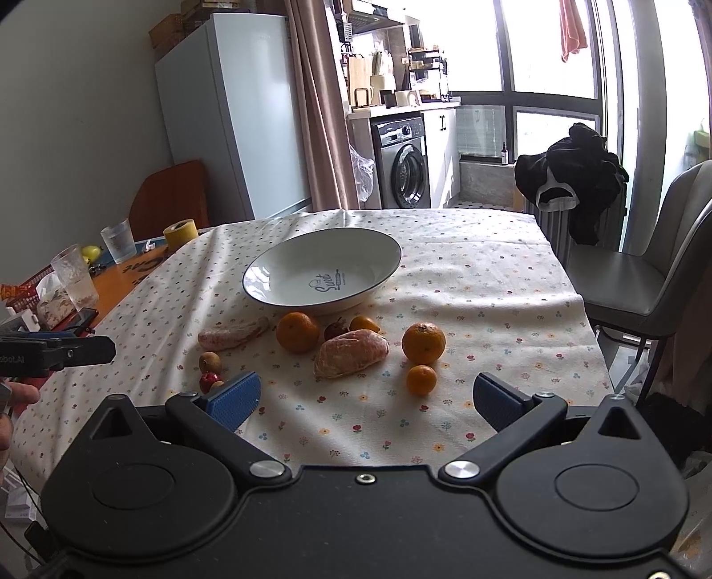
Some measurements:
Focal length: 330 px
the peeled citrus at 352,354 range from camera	12 inches
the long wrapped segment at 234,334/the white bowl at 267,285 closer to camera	The long wrapped segment
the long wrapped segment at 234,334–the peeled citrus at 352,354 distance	5 inches
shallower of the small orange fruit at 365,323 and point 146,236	The small orange fruit at 365,323
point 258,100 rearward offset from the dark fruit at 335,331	28 inches
